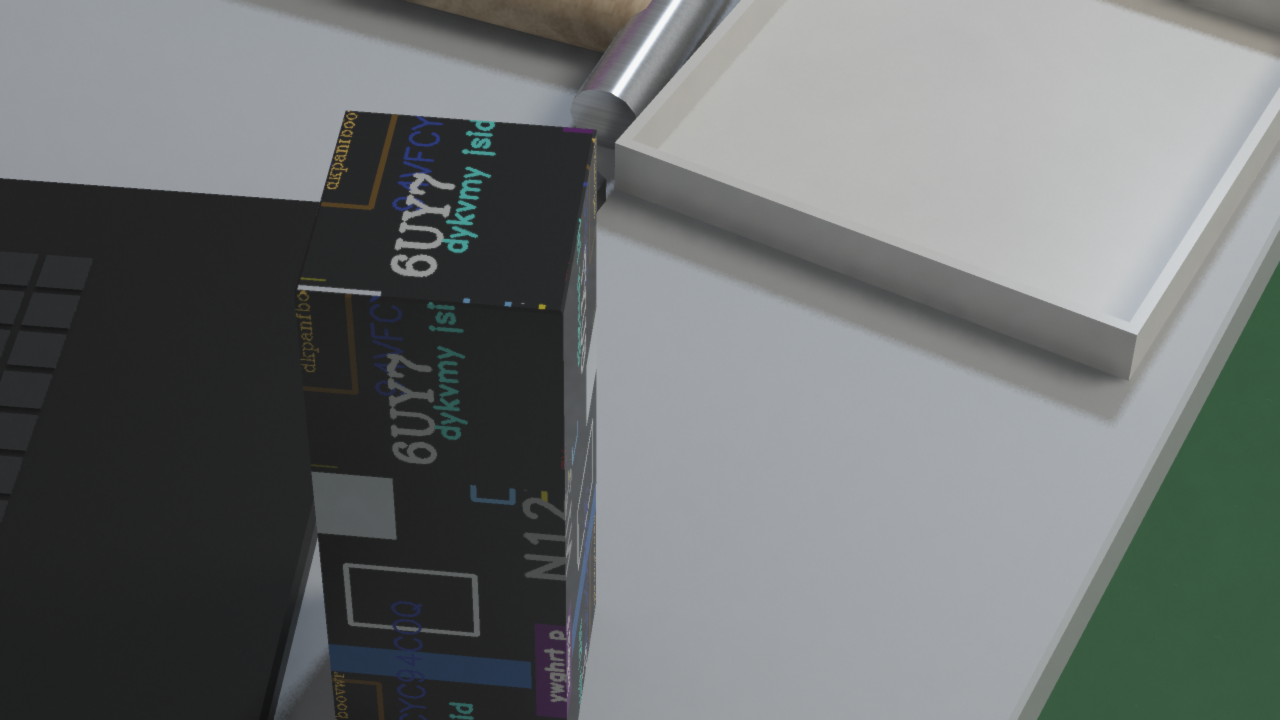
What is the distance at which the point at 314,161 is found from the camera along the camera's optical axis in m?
1.043

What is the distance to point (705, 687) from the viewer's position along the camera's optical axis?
0.870 meters

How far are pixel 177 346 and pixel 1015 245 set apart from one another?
29.2 centimetres

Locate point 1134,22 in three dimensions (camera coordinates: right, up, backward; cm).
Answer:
(18.9, 12.9, -110.4)

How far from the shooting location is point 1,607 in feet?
2.866

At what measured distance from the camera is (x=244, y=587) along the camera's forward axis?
34.66 inches

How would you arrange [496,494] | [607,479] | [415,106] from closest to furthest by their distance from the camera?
[496,494], [607,479], [415,106]

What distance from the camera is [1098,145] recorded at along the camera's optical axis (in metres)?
1.050

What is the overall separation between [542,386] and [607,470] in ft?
0.689

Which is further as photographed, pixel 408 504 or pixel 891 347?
pixel 891 347

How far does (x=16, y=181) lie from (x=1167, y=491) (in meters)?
1.266

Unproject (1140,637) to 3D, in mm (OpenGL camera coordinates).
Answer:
(350, -194, -2014)

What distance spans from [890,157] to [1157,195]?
9.6 cm

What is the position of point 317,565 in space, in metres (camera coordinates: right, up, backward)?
(-0.101, -0.064, -0.903)

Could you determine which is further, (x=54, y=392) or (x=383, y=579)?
(x=54, y=392)

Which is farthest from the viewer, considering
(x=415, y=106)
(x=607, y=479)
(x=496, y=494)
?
(x=415, y=106)

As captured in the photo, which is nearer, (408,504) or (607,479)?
(408,504)

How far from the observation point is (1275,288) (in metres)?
2.275

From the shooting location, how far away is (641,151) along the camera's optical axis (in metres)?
1.017

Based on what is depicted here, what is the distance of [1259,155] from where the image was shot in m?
1.035

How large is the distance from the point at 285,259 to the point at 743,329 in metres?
0.159

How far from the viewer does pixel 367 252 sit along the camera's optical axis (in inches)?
28.48

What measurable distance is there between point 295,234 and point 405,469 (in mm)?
260
